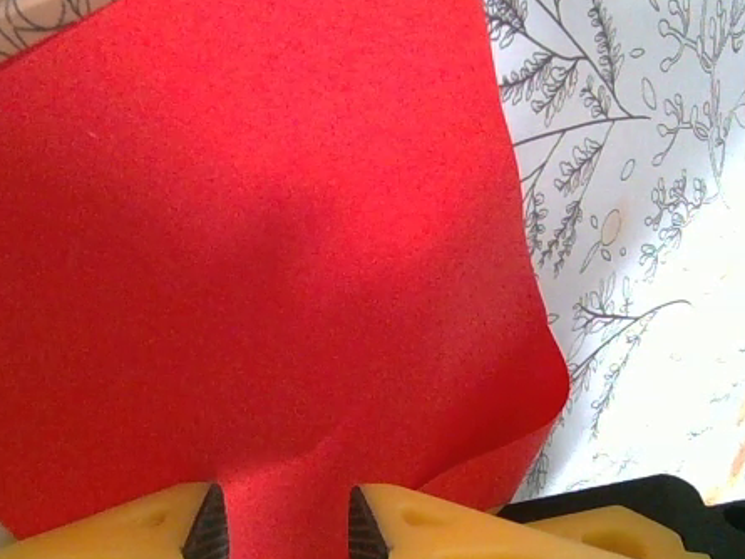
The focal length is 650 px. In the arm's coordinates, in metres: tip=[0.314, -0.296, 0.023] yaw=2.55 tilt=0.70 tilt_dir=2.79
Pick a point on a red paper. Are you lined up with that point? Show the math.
Red paper: pixel (206, 240)
Spot straight below the gripper: (263, 493)
Gap right in the picture: about -0.008 m
Gap up in the picture: about 0.041 m
Picture right, in the arm's axes = (cos(yaw), sin(yaw)) = (cos(2.55), sin(2.55)) = (-0.830, 0.558)
Picture up, in the arm's axes = (-sin(yaw), cos(yaw)) = (-0.558, -0.830)
Move = gap right * picture right + gap up * picture up = -0.008 * (-0.830, 0.558) + 0.041 * (-0.558, -0.830) = (-0.016, -0.038) m
Goal = tip + move = (0.314, -0.296) + (-0.016, -0.038) = (0.298, -0.334) m
Distance to move = sqrt((-0.016)^2 + (-0.038)^2) = 0.041 m
Lined up (within 0.02 m)? 0.041 >= 0.02, so no
